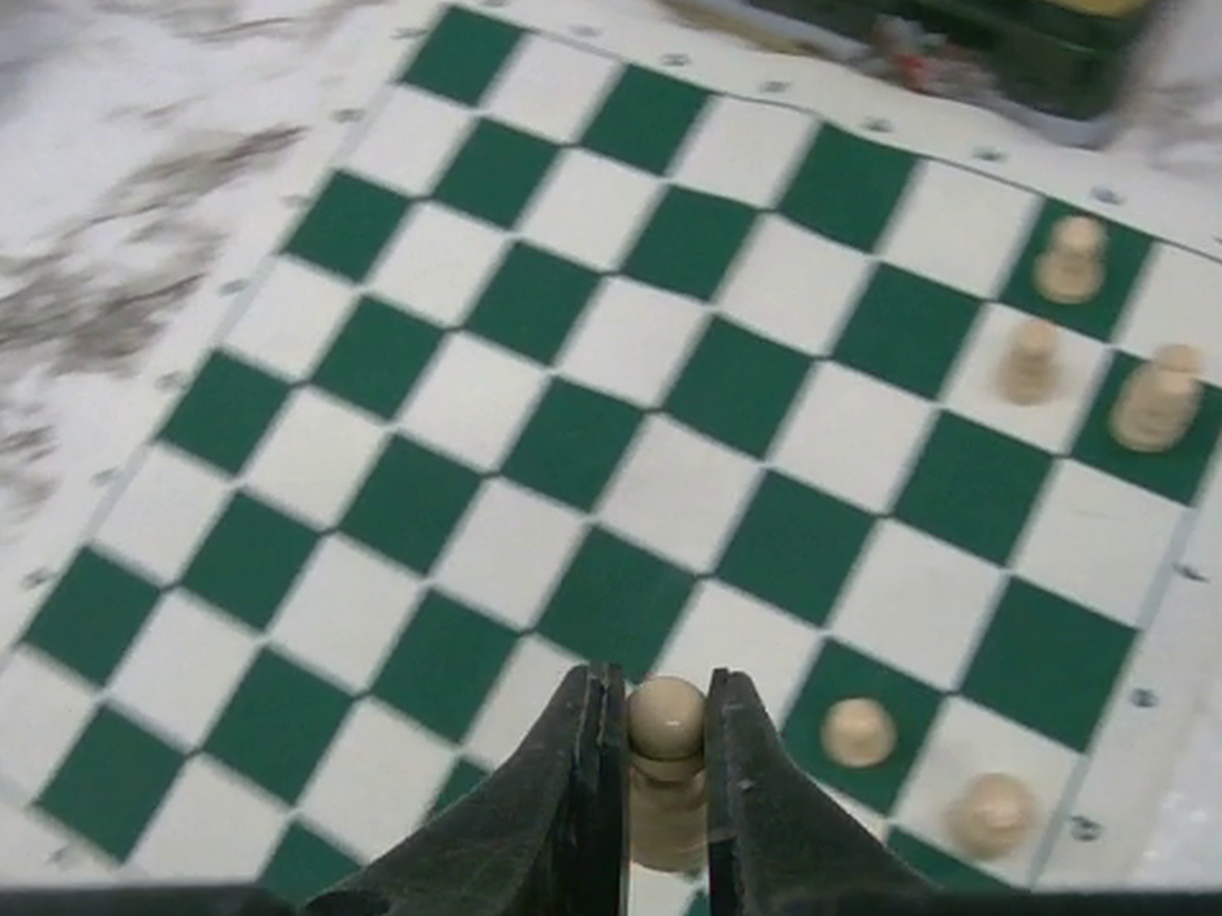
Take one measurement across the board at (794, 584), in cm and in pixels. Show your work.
True size ≈ 33.3 cm
Endpoints: (154, 358), (1188, 723)
Apparent size = sqrt((1188 - 154)^2 + (723 - 358)^2) = 1097 px
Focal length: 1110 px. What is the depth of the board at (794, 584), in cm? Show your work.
Depth = focal length * true size / apparent size = 1110 * 33.3 / 1097 = 33.7 cm
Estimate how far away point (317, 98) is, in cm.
38.8
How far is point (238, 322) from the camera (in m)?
0.362
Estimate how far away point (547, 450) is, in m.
0.330
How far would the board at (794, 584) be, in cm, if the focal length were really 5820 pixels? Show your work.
Depth = focal length * true size / apparent size = 5820 * 33.3 / 1097 = 176.7 cm
